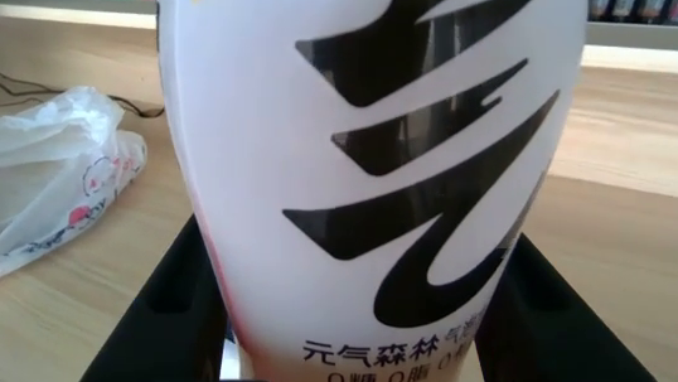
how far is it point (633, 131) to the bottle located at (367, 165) 19.8in.
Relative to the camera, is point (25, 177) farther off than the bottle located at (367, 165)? Yes.
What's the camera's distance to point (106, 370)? 2.6in.
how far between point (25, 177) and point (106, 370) 20.8in.
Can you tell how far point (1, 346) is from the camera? 10.3in.
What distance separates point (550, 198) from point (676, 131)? 5.2in.
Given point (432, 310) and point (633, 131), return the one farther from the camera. Point (633, 131).
